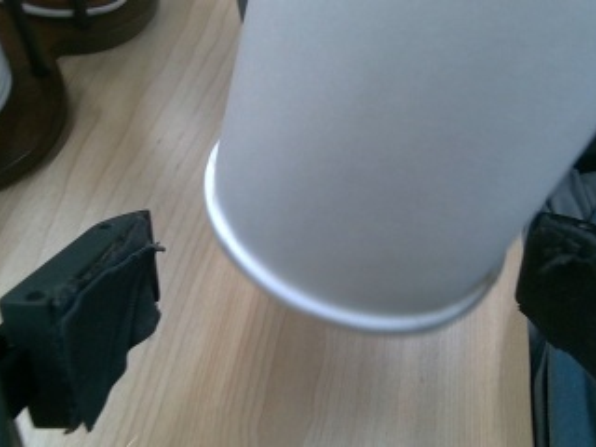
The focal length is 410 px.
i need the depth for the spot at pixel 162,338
172mm.
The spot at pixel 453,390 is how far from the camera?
198mm.
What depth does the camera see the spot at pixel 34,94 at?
190mm.
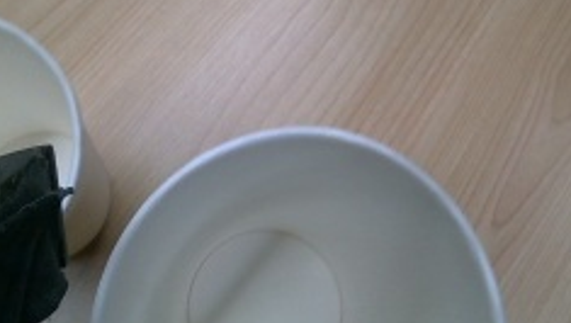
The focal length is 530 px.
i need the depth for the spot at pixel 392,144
236mm.
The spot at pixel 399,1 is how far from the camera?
252mm.
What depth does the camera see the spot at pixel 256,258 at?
218mm.
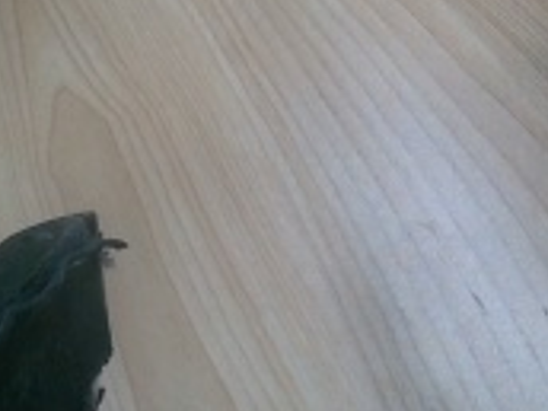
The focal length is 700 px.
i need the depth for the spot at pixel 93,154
222mm.
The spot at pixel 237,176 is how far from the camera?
210mm.
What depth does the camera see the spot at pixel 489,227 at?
189mm.
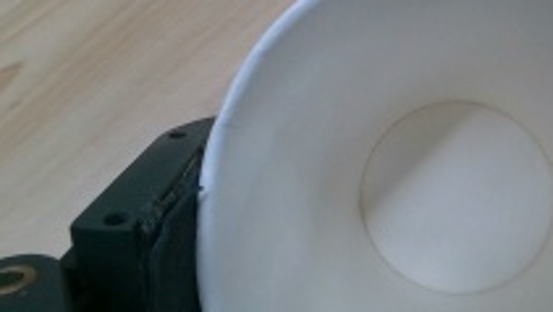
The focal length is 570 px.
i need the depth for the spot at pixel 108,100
195mm.
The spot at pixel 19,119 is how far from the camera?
197mm.
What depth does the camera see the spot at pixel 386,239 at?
121mm.
